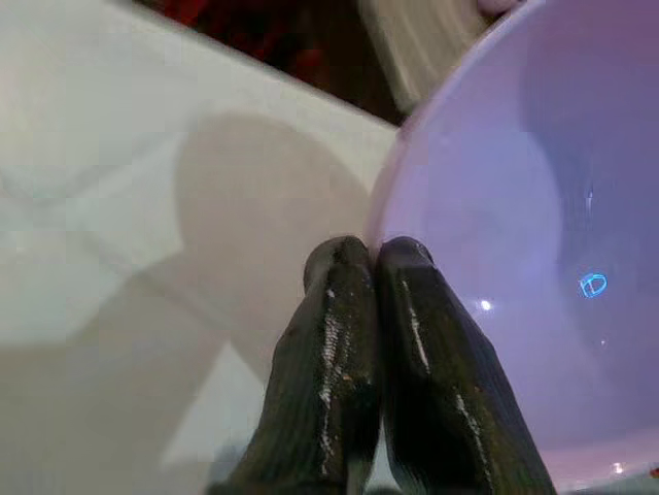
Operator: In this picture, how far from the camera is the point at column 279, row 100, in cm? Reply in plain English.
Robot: The camera is separated from the point at column 279, row 100 by 20.5 centimetres.
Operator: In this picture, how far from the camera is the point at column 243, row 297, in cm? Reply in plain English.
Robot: The camera is separated from the point at column 243, row 297 by 14.2 centimetres.
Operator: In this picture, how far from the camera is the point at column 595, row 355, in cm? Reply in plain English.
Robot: The camera is separated from the point at column 595, row 355 by 14.6 centimetres.
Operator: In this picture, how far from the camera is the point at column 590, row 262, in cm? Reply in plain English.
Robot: The camera is separated from the point at column 590, row 262 by 14.5 centimetres.
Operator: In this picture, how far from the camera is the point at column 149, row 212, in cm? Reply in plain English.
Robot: The camera is separated from the point at column 149, row 212 by 12.9 centimetres.
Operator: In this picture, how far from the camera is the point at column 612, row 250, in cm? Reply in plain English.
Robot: The camera is separated from the point at column 612, row 250 by 14.3 centimetres.
